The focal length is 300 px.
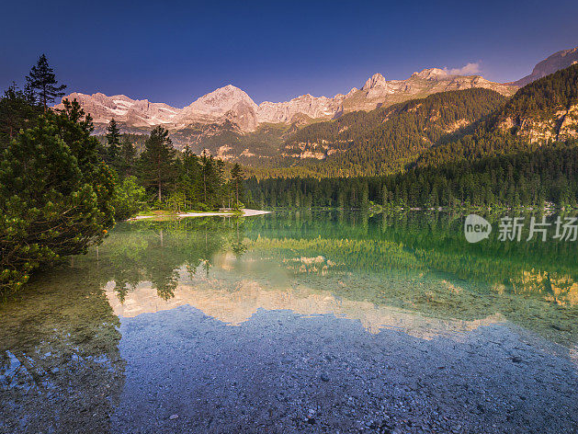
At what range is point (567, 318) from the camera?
435 inches

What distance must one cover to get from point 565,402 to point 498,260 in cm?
2028

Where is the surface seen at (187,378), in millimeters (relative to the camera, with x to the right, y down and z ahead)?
(-2448, 3925, 7224)

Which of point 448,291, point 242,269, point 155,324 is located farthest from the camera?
point 242,269

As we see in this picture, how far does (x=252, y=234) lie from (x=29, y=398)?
34.8m

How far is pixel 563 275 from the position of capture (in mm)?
18228

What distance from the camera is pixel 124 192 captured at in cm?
6024

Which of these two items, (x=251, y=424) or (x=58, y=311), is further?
(x=58, y=311)

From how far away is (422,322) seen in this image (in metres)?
10.7

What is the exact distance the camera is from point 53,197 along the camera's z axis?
45.2 feet

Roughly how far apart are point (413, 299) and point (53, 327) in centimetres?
1404

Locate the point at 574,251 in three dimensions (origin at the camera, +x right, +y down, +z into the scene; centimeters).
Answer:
(2683, 331, 2704)

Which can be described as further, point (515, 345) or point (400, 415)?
point (515, 345)

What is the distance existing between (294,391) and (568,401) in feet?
19.3

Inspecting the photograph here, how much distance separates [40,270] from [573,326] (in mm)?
26250

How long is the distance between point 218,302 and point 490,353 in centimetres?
1010

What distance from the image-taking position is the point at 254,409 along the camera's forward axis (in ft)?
19.5

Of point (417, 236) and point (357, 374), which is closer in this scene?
point (357, 374)

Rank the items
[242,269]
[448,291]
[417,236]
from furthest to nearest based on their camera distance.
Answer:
1. [417,236]
2. [242,269]
3. [448,291]

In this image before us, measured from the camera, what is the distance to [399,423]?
17.8 feet

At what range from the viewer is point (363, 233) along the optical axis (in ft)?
150

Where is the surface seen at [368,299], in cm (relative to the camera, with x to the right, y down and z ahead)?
(373, 386, 1366)

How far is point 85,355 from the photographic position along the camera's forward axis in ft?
27.4
